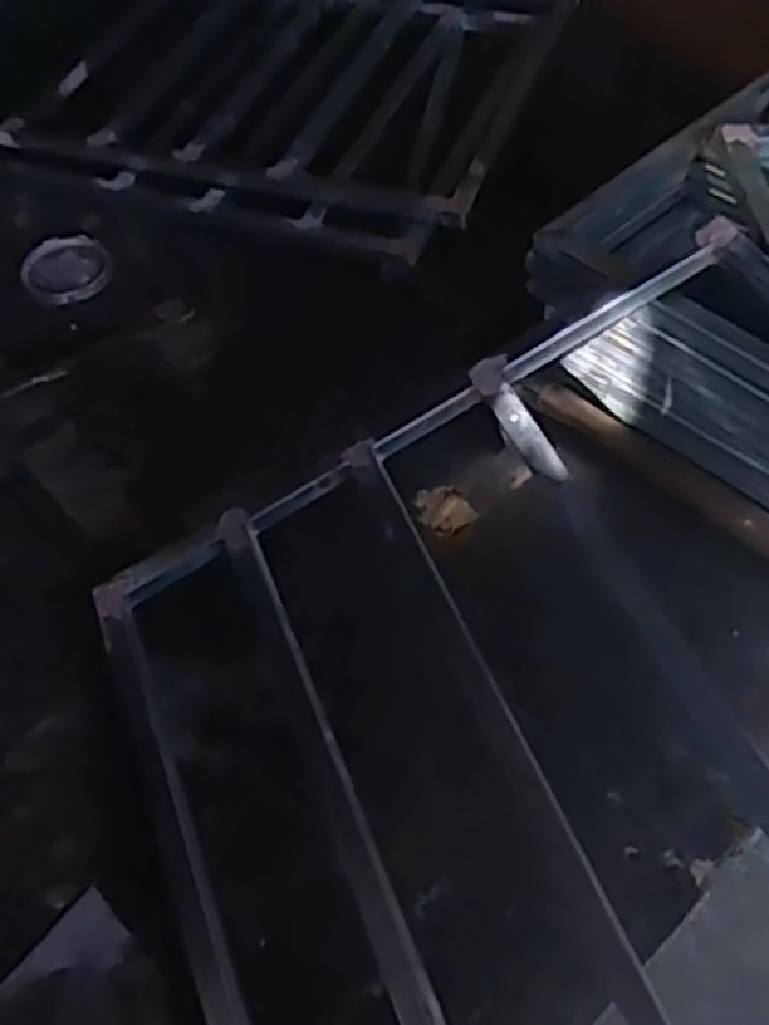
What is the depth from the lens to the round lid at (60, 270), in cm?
99.2
